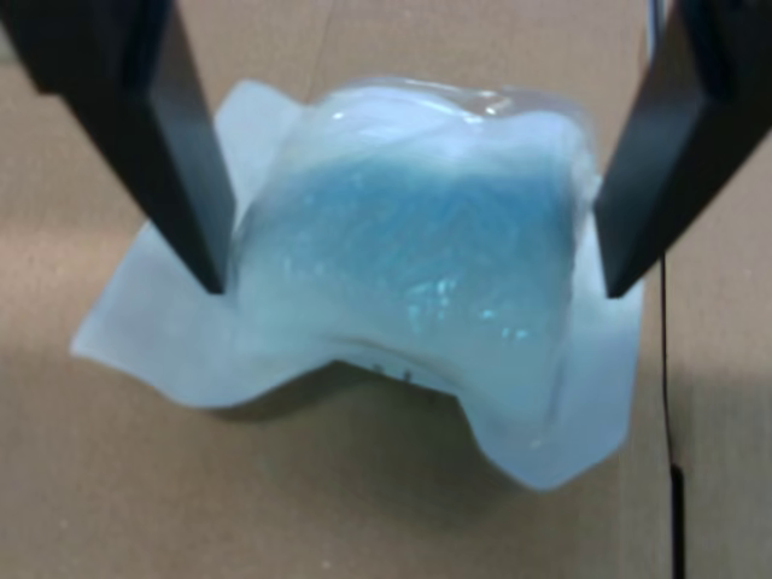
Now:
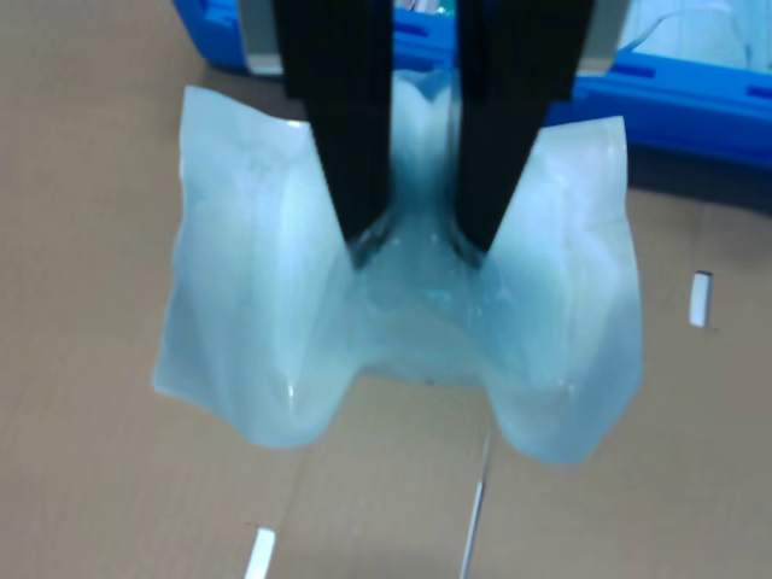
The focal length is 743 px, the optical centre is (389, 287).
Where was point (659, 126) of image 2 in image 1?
out of view
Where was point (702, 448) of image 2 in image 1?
out of view
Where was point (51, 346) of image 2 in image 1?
out of view
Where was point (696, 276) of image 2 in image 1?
out of view
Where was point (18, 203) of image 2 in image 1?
out of view
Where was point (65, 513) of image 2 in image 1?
out of view
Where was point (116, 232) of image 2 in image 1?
out of view
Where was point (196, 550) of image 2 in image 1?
out of view
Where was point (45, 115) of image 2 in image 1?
out of view
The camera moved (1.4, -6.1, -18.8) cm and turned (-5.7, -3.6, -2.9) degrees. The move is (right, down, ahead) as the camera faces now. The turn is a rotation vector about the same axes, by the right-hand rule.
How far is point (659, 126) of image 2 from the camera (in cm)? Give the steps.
Same point in image 1: out of view, so can't triangulate
Depth ≈ 33.9 cm
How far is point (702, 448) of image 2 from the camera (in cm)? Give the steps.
Same point in image 1: out of view, so can't triangulate
Depth ≈ 32.1 cm
